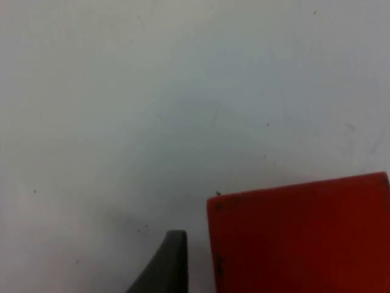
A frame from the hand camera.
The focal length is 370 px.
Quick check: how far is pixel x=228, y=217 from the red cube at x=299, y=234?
0.7 inches
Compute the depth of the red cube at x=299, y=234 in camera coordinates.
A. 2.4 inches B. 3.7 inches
B. 3.7 inches
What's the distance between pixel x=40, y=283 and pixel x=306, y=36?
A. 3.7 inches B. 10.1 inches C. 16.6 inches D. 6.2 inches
D. 6.2 inches
